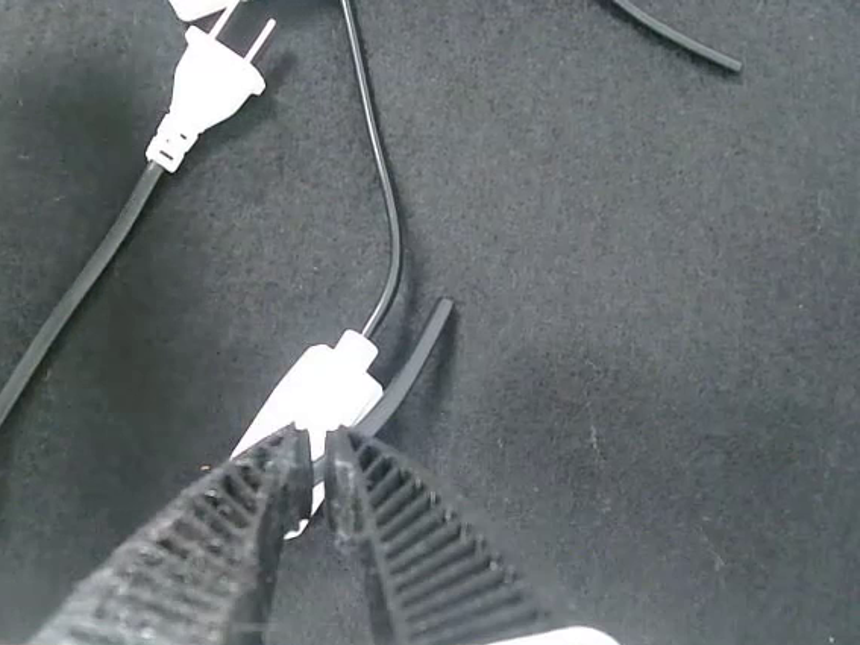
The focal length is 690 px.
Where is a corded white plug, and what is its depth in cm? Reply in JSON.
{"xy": [217, 79], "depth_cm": 19.9}
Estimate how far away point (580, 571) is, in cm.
18.7
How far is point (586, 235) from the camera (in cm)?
19.9
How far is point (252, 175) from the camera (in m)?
0.204
